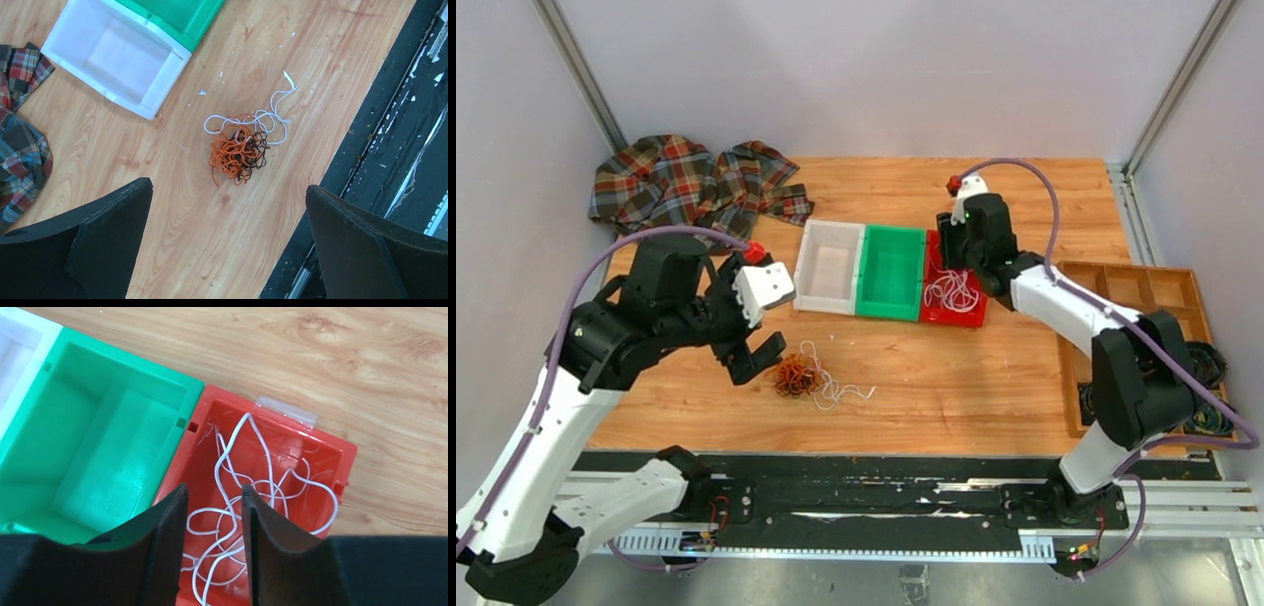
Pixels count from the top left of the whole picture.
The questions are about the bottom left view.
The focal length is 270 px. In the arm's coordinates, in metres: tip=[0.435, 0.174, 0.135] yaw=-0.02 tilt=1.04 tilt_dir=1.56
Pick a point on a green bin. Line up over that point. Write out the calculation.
Green bin: at (2, 453)
Where the gripper would land: (221, 495)
Gap right in the image ≈ -0.156 m
Gap up in the image ≈ 0.026 m
Image right, in the arm's axes = (cos(yaw), sin(yaw)) = (cos(-0.02), sin(-0.02)) = (1.000, -0.020)
Image up, in the arm's axes = (-sin(yaw), cos(yaw)) = (0.020, 1.000)
Move = gap right × image right + gap up × image up = -0.156 × (1.000, -0.020) + 0.026 × (0.020, 1.000) = (-0.155, 0.029) m
Target = tip + move = (0.435, 0.174) + (-0.155, 0.029) = (0.280, 0.203) m
Distance to move = √((-0.155)² + 0.029²) = 0.158 m
Lined up to begin with (within 0.02 m)? 0.158 ≥ 0.02, so no
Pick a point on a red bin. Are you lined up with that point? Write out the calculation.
Red bin: at (338, 453)
Where the gripper would land: (221, 495)
Gap right in the image ≈ 0.085 m
Gap up in the image ≈ 0.028 m
Image right, in the arm's axes = (cos(yaw), sin(yaw)) = (cos(-0.02), sin(-0.02)) = (1.000, -0.020)
Image up, in the arm's axes = (-sin(yaw), cos(yaw)) = (0.020, 1.000)
Move = gap right × image right + gap up × image up = 0.085 × (1.000, -0.020) + 0.028 × (0.020, 1.000) = (0.086, 0.026) m
Target = tip + move = (0.435, 0.174) + (0.086, 0.026) = (0.521, 0.200) m
Distance to move = √(0.086² + 0.026²) = 0.090 m
Lined up (within 0.02 m)? 0.090 ≥ 0.02, so no
